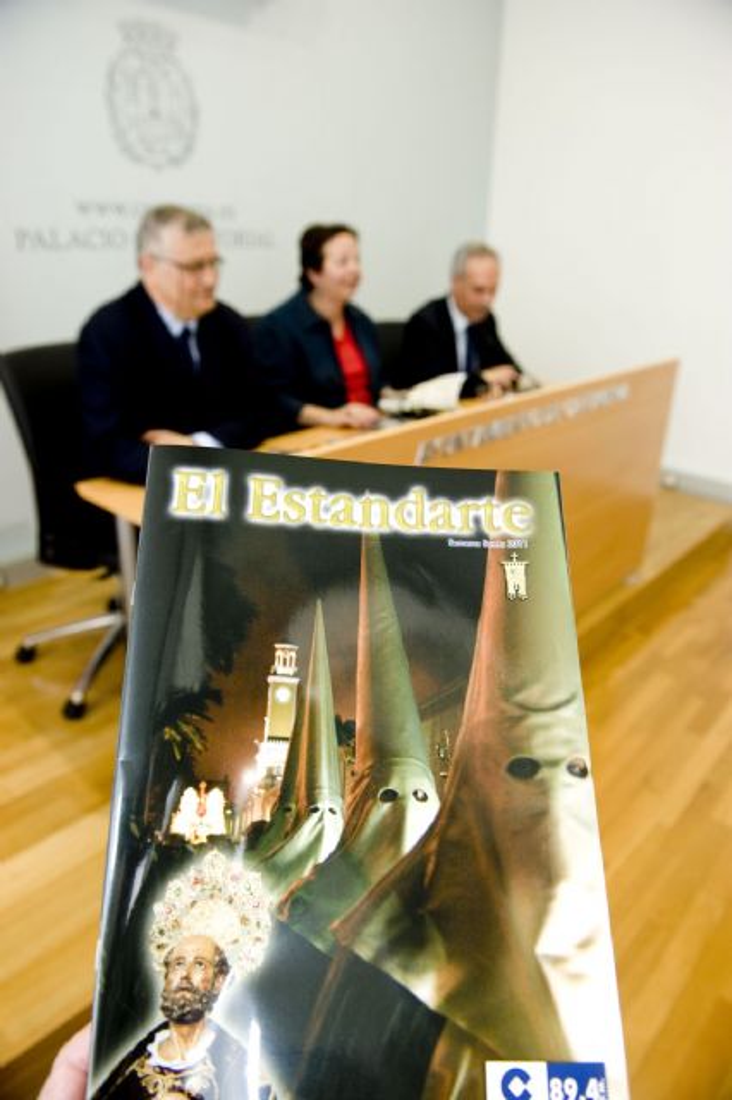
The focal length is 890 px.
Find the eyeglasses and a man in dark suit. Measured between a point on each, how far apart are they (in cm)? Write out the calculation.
Eyeglasses: pixel (193, 265), depth ≈ 203.2 cm
Man in dark suit: pixel (167, 354), depth ≈ 211.0 cm
Gap in the image plane ≈ 20.2 cm
Depth gap = 211.0 − 203.2 = 7.8 cm
Straight-line distance = √(gap in the image plane² + depth gap²) = √(20.2² + 7.8²) = 21.7 cm
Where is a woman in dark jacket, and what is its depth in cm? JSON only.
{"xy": [322, 339], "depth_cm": 264.4}
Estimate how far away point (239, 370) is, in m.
2.32
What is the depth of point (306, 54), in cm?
323.9
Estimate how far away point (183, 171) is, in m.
2.95
